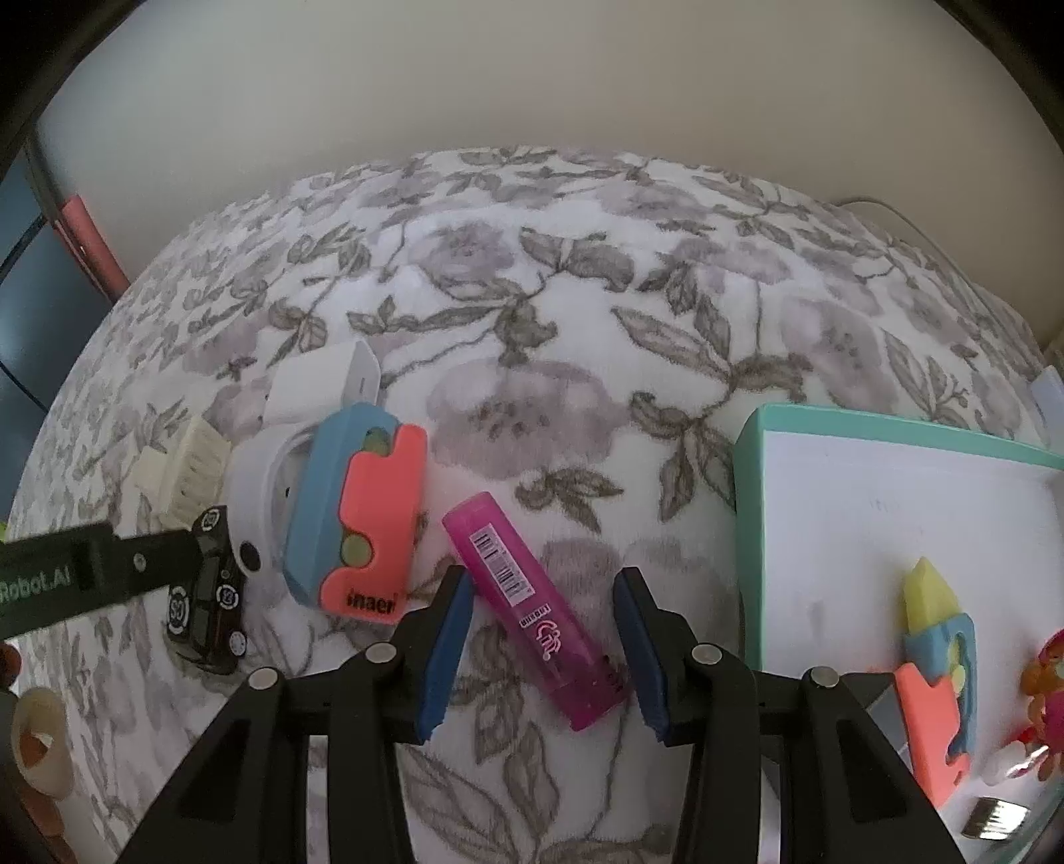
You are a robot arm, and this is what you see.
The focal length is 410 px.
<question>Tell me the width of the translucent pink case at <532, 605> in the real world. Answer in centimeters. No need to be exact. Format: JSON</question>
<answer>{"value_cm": 2}</answer>
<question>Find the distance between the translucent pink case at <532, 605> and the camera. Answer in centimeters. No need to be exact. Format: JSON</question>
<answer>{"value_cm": 11}</answer>
